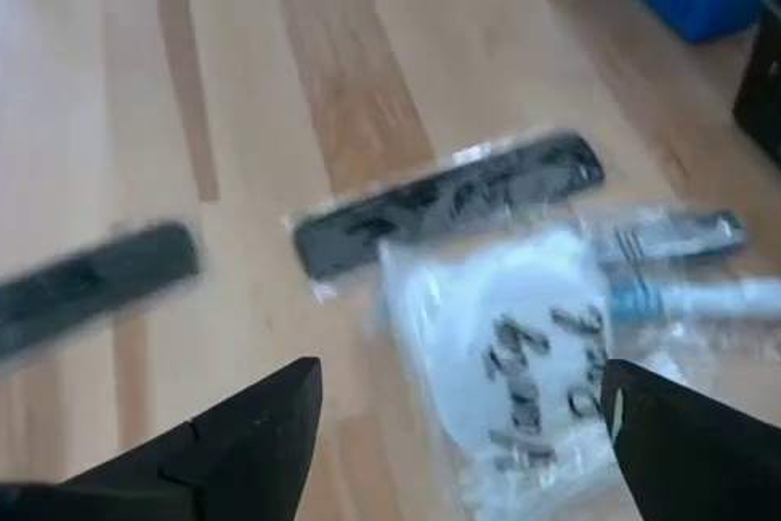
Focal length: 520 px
- Seen from the camera, is the motion right or left when the hand shifts sideways from where the white crinkly packet at (x=528, y=372) is to where the wrapped toothbrush at (x=711, y=297) is?
- Right.
- Which direction, right or left, must x grow across the image so that the wrapped toothbrush at (x=711, y=297) gets a larger x than the white crinkly packet at (x=528, y=372)?
- Right.
